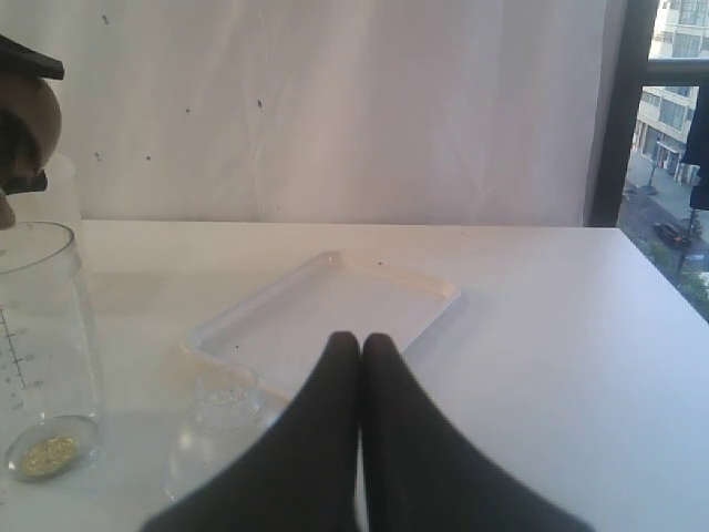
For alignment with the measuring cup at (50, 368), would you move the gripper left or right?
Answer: Left
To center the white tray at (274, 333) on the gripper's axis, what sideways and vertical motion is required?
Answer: Left 2.8 inches, down 7.2 inches
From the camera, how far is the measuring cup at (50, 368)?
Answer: 13.3 inches
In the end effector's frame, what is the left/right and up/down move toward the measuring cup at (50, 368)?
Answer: Left 7.3 inches, down 4.6 inches
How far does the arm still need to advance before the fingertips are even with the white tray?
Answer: 13.7 inches
